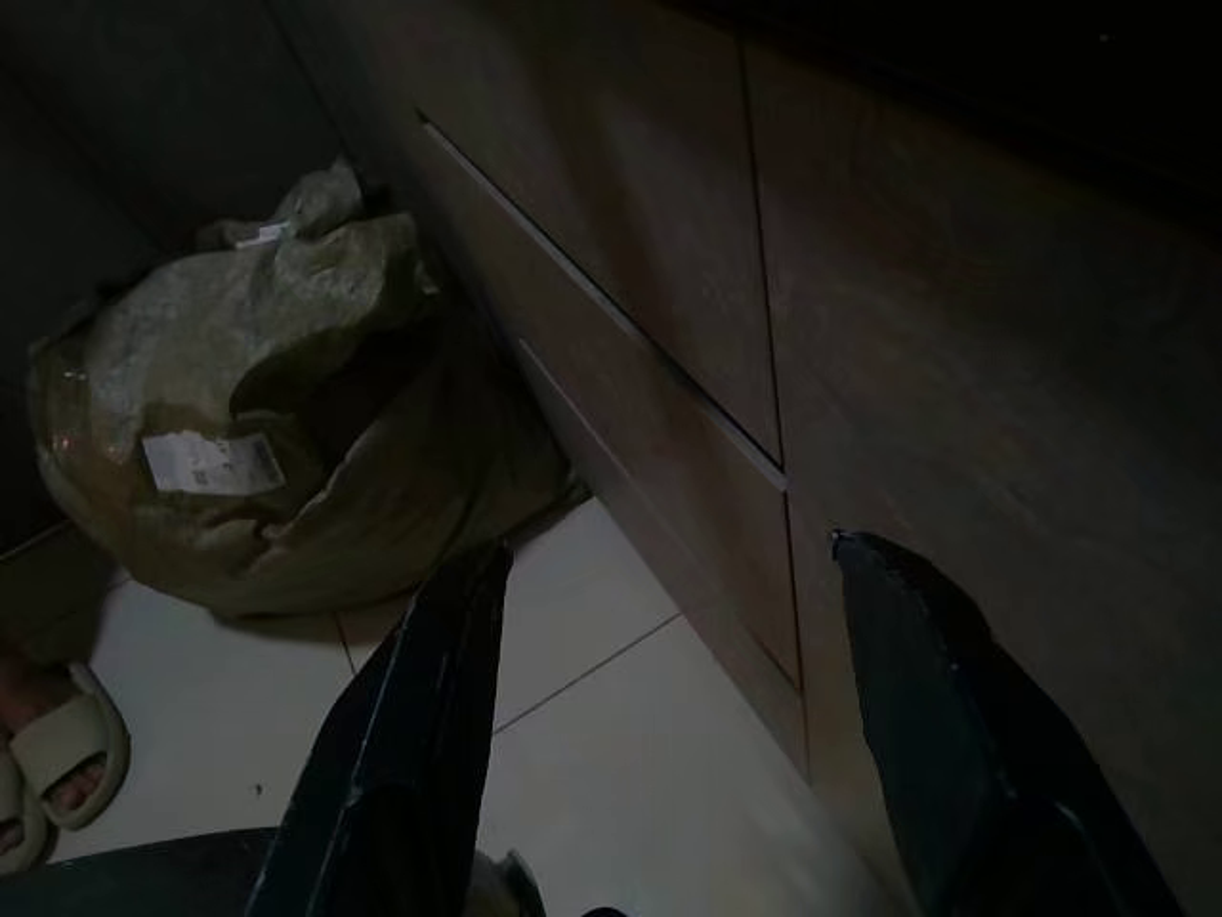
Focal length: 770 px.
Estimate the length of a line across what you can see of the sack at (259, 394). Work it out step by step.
True size ≈ 45.5 cm
Endpoints: (178, 258), (382, 599)
Size in pixels = √((382 - 178)² + (599 - 258)²) = 397 px
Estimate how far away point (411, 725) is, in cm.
7.3
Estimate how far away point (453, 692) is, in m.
0.079
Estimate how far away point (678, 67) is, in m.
0.214
